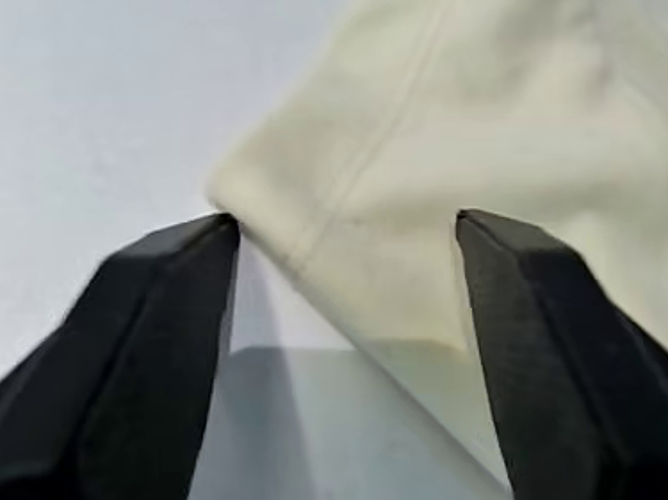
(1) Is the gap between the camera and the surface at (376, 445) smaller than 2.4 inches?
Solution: nope
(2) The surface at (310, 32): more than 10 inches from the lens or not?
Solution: nope
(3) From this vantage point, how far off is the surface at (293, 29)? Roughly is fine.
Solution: 5 inches
